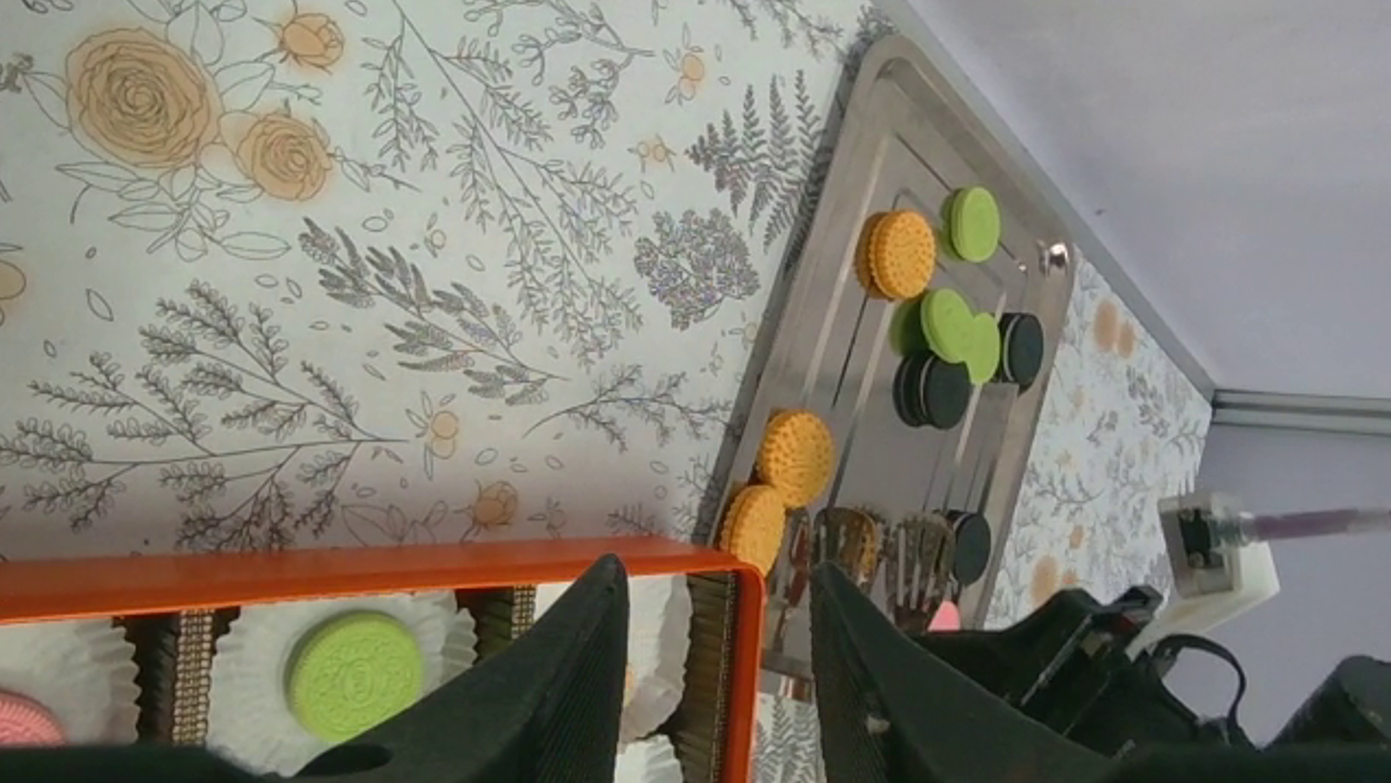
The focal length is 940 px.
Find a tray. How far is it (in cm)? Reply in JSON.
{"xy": [913, 149], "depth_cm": 52.0}
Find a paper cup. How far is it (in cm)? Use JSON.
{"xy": [263, 740], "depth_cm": 30.7}
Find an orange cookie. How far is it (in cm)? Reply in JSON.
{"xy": [797, 438], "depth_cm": 46.8}
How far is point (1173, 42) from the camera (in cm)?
49.8
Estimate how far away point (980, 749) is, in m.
0.08
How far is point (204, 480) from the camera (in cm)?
29.3
